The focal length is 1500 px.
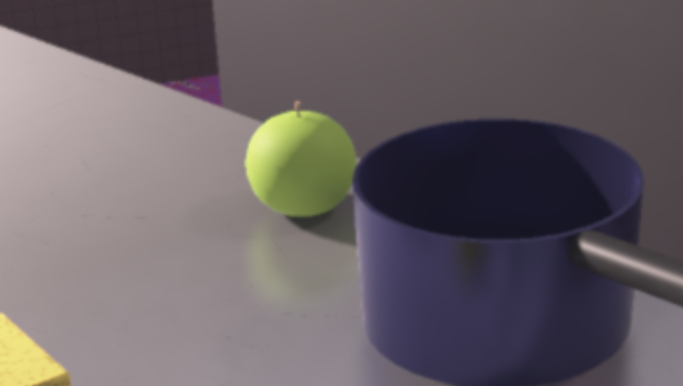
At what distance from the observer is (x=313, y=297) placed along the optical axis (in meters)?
0.946

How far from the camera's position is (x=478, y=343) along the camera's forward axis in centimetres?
82.9

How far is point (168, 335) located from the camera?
91.2cm

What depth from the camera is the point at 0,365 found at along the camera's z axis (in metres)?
0.813
